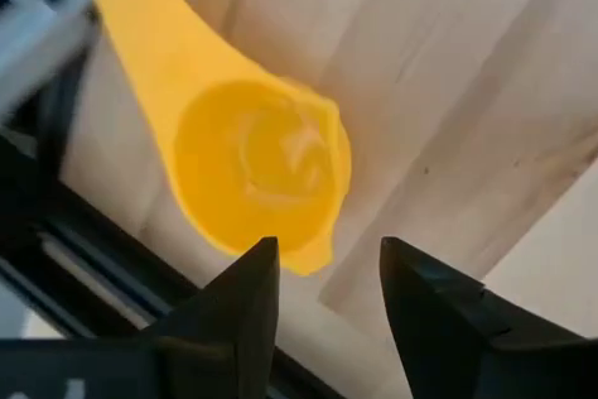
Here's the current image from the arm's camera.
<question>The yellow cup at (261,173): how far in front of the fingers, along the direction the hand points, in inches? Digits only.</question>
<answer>2.0</answer>
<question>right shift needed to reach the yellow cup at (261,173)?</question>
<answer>No.</answer>
